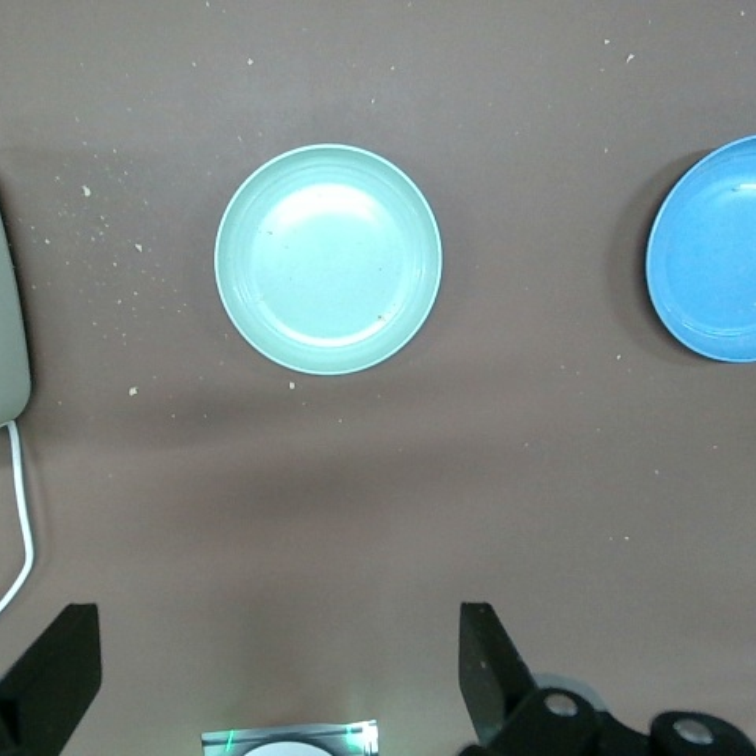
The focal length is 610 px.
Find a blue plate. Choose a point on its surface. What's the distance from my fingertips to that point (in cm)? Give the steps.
Where the fingertips would meet: at (281, 615), depth ≈ 16.4 cm
Blue plate: at (733, 244), depth ≈ 54.8 cm
Ahead = object depth − fingertip depth = 54.8 − 16.4 = 38.4 cm
Right of the fingertips ≈ 38.4 cm
Down from the fingertips ≈ -18.9 cm
Straight-line distance = √(ahead² + right² + down²) = √(38.4² + 38.4² + (-18.9)²) = 57.5 cm
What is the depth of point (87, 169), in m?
0.53
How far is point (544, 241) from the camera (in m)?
0.55
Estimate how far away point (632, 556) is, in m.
0.63
